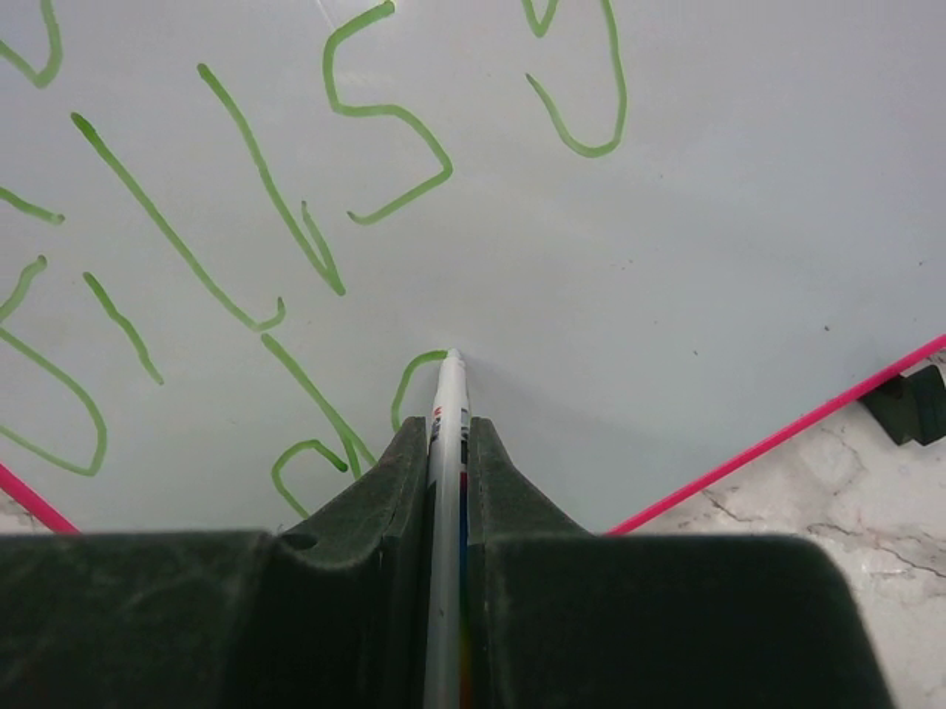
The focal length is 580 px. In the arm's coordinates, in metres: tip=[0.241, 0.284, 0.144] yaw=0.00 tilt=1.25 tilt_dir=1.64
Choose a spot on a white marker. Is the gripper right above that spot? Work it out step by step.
White marker: at (451, 405)
Going straight down, the gripper lands at: (453, 434)
Error right in the image ~ -0.001 m
Error up in the image ~ 0.008 m
Image right, in the arm's axes = (cos(yaw), sin(yaw)) = (cos(0.00), sin(0.00)) = (1.000, 0.000)
Image up, in the arm's axes = (-sin(yaw), cos(yaw)) = (0.000, 1.000)
Move = error right * image right + error up * image up = -0.001 * (1.000, 0.000) + 0.008 * (0.000, 1.000) = (-0.001, 0.008) m
Goal = tip + move = (0.241, 0.284) + (-0.001, 0.008) = (0.240, 0.292) m
Distance to move = sqrt((-0.001)**2 + 0.008**2) = 0.008 m
Lined up (within 0.02 m)? 0.008 < 0.02, so yes
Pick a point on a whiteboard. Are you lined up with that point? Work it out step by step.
Whiteboard: at (665, 213)
Going straight down, the gripper lands at: (453, 434)
Error right in the image ~ 0.064 m
Error up in the image ~ 0.074 m
Image right, in the arm's axes = (cos(yaw), sin(yaw)) = (cos(0.00), sin(0.00)) = (1.000, 0.000)
Image up, in the arm's axes = (-sin(yaw), cos(yaw)) = (0.000, 1.000)
Move = error right * image right + error up * image up = 0.064 * (1.000, 0.000) + 0.074 * (0.000, 1.000) = (0.064, 0.074) m
Goal = tip + move = (0.241, 0.284) + (0.064, 0.074) = (0.305, 0.358) m
Distance to move = sqrt(0.064**2 + 0.074**2) = 0.098 m
Lined up (within 0.02 m)? 0.098 >= 0.02, so no
